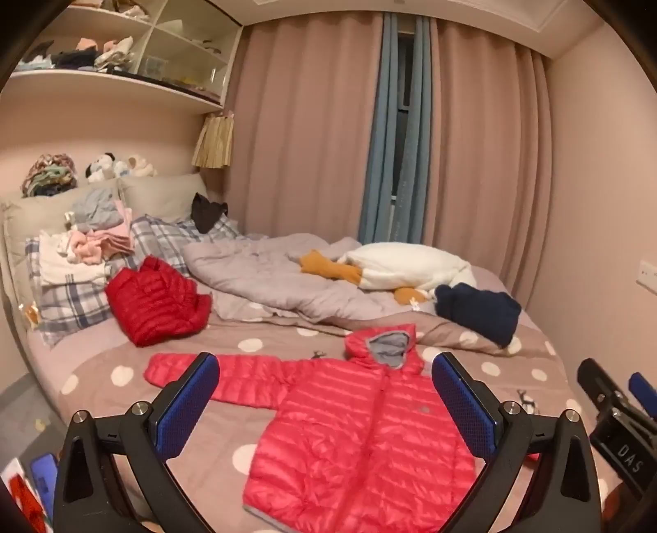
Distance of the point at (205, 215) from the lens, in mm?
1309
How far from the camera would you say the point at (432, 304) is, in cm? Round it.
82
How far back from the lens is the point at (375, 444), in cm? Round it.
38
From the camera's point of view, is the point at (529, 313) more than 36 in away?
yes
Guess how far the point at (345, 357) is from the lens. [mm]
665
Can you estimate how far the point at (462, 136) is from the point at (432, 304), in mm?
1091
